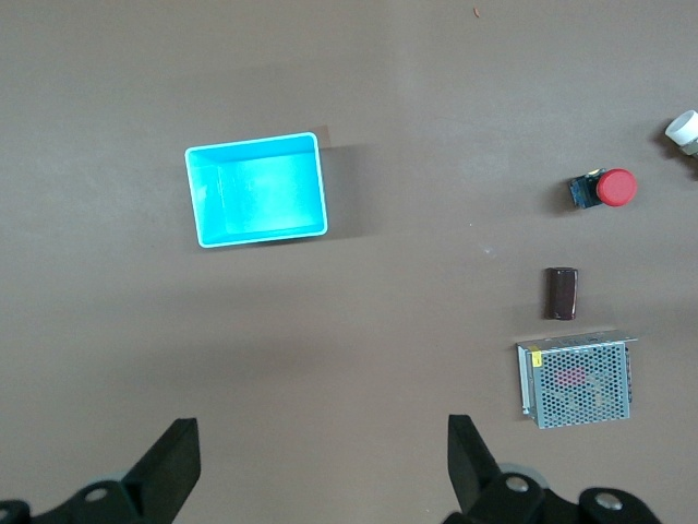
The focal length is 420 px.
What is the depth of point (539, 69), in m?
0.49
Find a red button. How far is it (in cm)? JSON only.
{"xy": [616, 188], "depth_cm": 43.6}
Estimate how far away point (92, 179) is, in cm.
53.1
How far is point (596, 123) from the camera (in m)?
0.50
